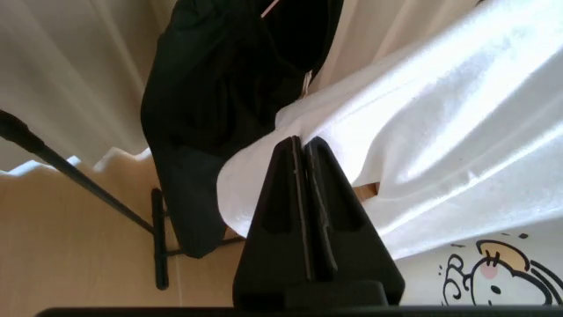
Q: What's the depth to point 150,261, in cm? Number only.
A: 109.7
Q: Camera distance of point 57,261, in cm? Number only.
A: 107.9
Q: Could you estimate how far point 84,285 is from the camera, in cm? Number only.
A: 104.9
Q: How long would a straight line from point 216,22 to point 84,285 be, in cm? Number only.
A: 120.7
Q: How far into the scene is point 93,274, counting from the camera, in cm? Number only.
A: 106.7
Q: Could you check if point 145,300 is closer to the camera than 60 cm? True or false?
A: False.
